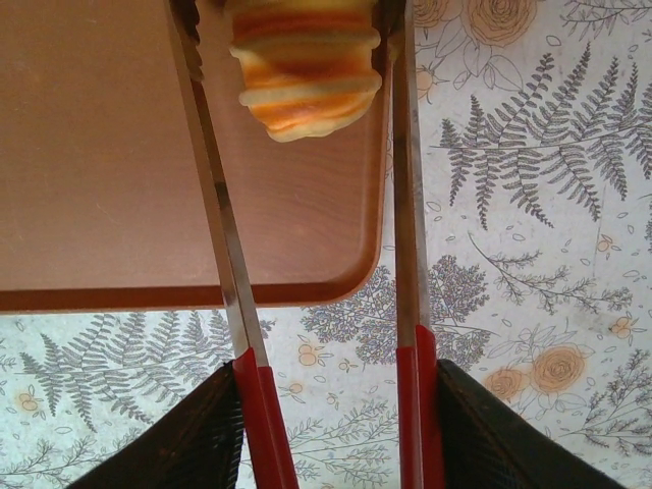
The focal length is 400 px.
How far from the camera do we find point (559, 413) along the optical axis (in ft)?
0.959

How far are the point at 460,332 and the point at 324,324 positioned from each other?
0.299 ft

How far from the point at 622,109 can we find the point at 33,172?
0.323 metres

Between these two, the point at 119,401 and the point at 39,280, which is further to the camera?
the point at 119,401

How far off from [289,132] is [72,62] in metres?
0.112

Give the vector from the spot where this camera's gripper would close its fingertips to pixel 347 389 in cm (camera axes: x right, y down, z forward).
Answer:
(1.2, 6.4, 17.3)

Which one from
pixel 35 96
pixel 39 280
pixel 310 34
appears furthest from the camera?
pixel 39 280

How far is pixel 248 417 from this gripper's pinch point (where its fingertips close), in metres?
0.024

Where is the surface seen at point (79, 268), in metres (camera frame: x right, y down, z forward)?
(-0.140, 0.011, 0.222)

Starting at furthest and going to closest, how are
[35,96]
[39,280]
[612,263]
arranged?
1. [612,263]
2. [39,280]
3. [35,96]

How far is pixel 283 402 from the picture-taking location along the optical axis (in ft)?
0.879

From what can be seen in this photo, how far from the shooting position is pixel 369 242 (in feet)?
0.750

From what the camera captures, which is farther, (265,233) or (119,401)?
(119,401)

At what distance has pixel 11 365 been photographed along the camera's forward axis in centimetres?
24.1

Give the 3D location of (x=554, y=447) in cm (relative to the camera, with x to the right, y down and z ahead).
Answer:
(3.2, 2.8, 5.6)

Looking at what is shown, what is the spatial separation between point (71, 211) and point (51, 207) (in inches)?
0.40

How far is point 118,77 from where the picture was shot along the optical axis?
193 millimetres

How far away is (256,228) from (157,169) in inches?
2.37

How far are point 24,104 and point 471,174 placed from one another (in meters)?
0.235

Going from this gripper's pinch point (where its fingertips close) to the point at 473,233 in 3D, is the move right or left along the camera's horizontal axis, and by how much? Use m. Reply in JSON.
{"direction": "right", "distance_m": 0.086}

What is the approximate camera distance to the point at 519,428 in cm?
6.0

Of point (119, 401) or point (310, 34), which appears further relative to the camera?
point (119, 401)

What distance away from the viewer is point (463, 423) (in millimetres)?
71

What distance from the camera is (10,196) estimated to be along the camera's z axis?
0.675ft

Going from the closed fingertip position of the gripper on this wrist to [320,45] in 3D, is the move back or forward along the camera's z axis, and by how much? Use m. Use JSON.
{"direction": "forward", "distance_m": 0.065}

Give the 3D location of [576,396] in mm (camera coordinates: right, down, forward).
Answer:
(183, 109, 289)

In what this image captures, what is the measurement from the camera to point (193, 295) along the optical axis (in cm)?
23.0
